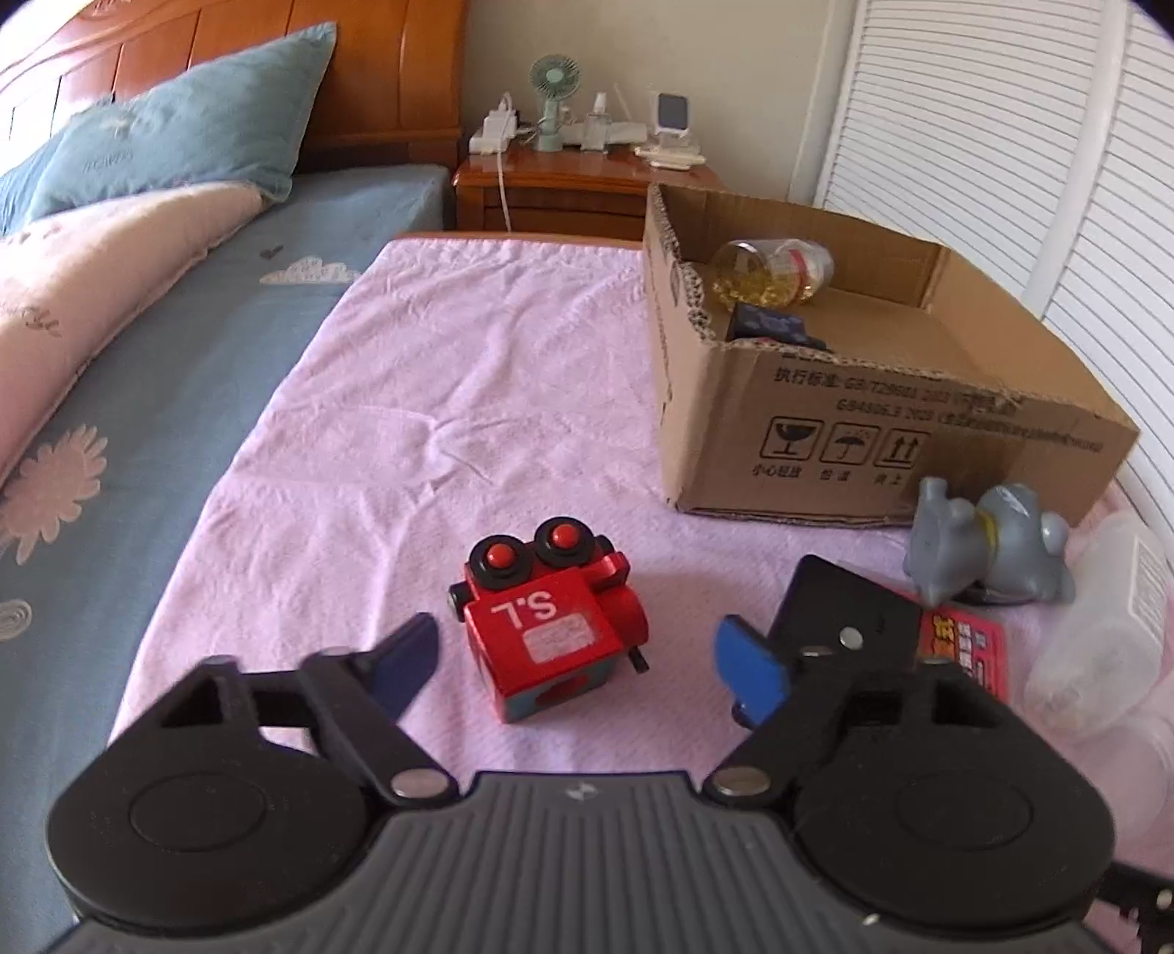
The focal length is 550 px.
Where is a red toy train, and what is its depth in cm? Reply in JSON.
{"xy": [548, 610], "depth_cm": 13.6}
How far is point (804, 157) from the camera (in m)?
1.06
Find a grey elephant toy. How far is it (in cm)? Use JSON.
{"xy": [996, 551], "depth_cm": 15.7}
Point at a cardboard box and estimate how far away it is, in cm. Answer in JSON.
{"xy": [939, 376], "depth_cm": 15.7}
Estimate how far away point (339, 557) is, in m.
0.18
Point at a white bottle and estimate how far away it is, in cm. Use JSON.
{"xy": [596, 120], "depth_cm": 89.3}
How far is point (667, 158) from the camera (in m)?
0.88
